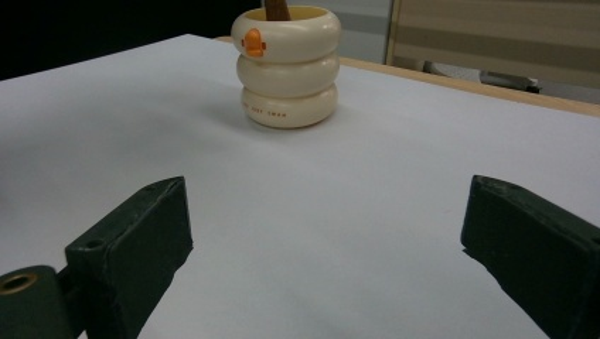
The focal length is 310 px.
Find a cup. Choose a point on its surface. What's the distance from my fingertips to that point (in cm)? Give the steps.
Where the fingertips would meet: at (323, 192), depth ≈ 11.2 cm
Cup: at (287, 60), depth ≈ 26.4 cm
Ahead = object depth − fingertip depth = 26.4 − 11.2 = 15.2 cm
Right of the fingertips ≈ -1.8 cm
Down from the fingertips ≈ -10.3 cm
Distance = √(ahead² + right² + down²) = √(15.2² + (-1.8)² + (-10.3)²) = 18.4 cm
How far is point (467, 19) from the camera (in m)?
1.204
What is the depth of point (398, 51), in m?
1.439
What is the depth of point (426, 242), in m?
0.192
